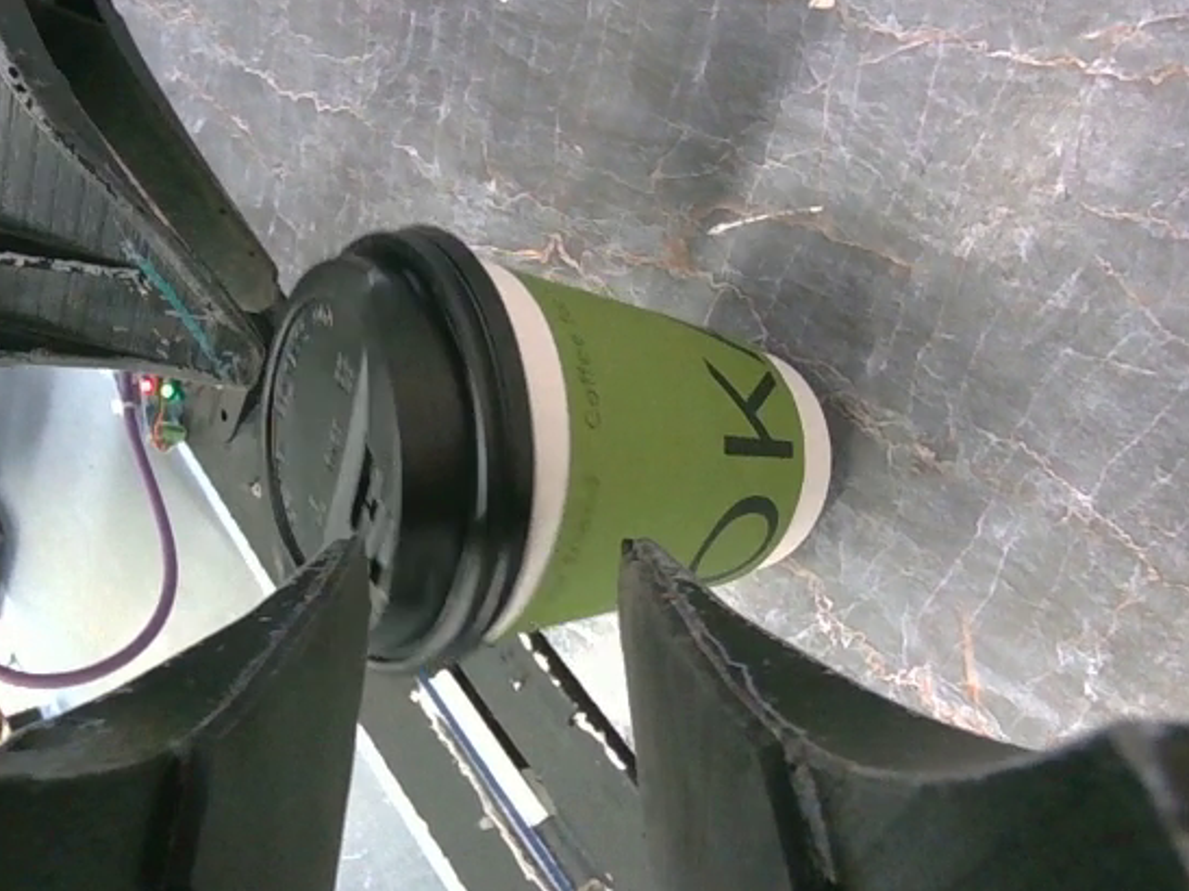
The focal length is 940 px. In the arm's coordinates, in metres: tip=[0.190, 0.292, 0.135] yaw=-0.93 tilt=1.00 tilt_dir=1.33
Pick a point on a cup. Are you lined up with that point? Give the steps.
Cup: pixel (516, 424)
Where the gripper would land if lowered straight down: (714, 492)
Offset right in the picture ~ -0.009 m
Offset up in the picture ~ 0.018 m
Picture right, in the arm's axes = (cos(yaw), sin(yaw)) = (cos(-0.93), sin(-0.93)) = (0.598, -0.802)
Picture up, in the arm's axes = (-sin(yaw), cos(yaw)) = (0.802, 0.598)
Move = offset right * picture right + offset up * picture up = -0.009 * (0.598, -0.802) + 0.018 * (0.802, 0.598) = (0.009, 0.018) m
New position = tip + move = (0.190, 0.292) + (0.009, 0.018) = (0.199, 0.310) m
Distance to move = sqrt(0.009**2 + 0.018**2) = 0.02012 m
Lined up (within 0.02 m)? 0.02012 >= 0.02, so no
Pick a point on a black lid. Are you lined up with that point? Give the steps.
Black lid: pixel (394, 387)
Where the gripper would land if lowered straight down: (714, 492)
Offset right in the picture ~ -0.024 m
Offset up in the picture ~ 0.025 m
Picture right, in the arm's axes = (cos(yaw), sin(yaw)) = (cos(-0.93), sin(-0.93)) = (0.598, -0.802)
Picture up, in the arm's axes = (-sin(yaw), cos(yaw)) = (0.802, 0.598)
Move = offset right * picture right + offset up * picture up = -0.024 * (0.598, -0.802) + 0.025 * (0.802, 0.598) = (0.006, 0.034) m
New position = tip + move = (0.190, 0.292) + (0.006, 0.034) = (0.196, 0.326) m
Distance to move = sqrt(0.006**2 + 0.034**2) = 0.035 m
Lined up (within 0.02 m)? 0.035 >= 0.02, so no
